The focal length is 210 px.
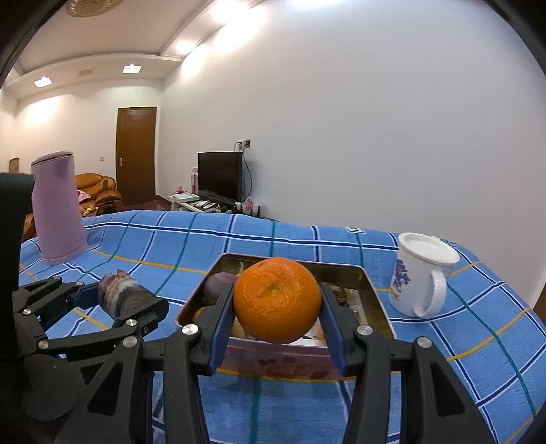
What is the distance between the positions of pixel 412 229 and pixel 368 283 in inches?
40.19

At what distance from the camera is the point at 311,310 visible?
0.095 m

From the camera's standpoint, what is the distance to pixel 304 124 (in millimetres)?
1346

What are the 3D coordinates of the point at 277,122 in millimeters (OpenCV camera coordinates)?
(20, -895, 1500)

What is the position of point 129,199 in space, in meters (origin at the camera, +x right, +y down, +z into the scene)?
(-3.047, -0.741, 3.568)

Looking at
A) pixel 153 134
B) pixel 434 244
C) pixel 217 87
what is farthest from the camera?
pixel 153 134

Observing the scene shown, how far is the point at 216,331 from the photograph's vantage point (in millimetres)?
78

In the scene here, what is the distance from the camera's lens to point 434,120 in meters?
0.753

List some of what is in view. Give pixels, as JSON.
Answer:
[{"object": "blue plaid table", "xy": [463, 336]}]

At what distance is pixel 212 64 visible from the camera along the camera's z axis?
192.4cm

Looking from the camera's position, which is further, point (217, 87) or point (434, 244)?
point (217, 87)

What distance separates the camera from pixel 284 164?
155.4 centimetres

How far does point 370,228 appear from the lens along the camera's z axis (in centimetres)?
120.1

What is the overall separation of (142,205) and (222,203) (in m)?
2.858

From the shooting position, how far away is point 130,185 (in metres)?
3.499

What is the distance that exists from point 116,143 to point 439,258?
187.75 inches

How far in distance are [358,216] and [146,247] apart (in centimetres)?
118.7

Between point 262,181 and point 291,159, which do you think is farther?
point 262,181
